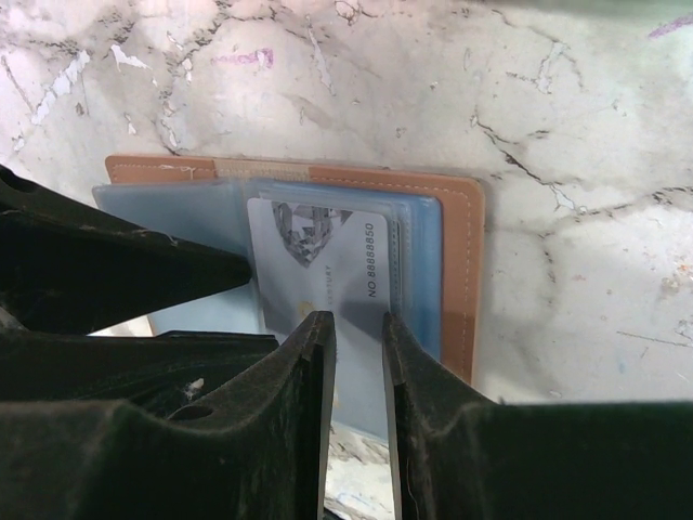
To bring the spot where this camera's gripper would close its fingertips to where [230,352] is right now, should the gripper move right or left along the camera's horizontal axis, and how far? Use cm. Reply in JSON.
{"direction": "left", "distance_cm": 3.9}

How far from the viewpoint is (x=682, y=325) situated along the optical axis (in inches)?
4.70

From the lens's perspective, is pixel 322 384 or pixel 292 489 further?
pixel 322 384

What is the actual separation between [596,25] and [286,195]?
4.00 inches

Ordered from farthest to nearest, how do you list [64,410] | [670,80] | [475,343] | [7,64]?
[7,64] > [475,343] > [670,80] > [64,410]

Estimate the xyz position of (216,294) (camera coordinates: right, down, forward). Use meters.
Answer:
(-0.050, 0.013, 0.183)

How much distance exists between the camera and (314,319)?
13.7 cm

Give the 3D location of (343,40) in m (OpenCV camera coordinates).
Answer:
(-0.001, -0.064, 0.137)

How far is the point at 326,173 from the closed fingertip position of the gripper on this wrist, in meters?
0.050

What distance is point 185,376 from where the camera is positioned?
13.7 cm

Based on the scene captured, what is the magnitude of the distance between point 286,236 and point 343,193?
0.096ft

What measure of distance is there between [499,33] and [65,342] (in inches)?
5.16

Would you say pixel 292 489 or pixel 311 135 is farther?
pixel 311 135

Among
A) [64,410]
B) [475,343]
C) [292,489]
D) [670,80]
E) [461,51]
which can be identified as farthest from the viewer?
[475,343]

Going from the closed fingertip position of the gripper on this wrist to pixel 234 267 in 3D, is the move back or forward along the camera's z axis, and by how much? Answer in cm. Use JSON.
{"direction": "forward", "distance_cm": 2.9}

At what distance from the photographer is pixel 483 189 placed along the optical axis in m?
0.133

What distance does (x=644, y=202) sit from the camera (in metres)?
0.114

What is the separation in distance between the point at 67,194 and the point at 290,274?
0.452ft

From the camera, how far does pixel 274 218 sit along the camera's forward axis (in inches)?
6.58

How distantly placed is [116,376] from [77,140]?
14.2cm

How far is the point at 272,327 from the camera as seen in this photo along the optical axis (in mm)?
188

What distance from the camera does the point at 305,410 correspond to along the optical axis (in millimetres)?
95

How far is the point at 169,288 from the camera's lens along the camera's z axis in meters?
0.172

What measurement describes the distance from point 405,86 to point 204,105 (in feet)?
0.258

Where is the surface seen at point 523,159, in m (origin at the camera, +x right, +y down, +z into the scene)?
(0.048, -0.027, 0.125)

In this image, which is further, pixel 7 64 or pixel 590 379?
pixel 7 64

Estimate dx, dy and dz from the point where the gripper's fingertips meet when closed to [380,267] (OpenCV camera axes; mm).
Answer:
(7, -17, 1)
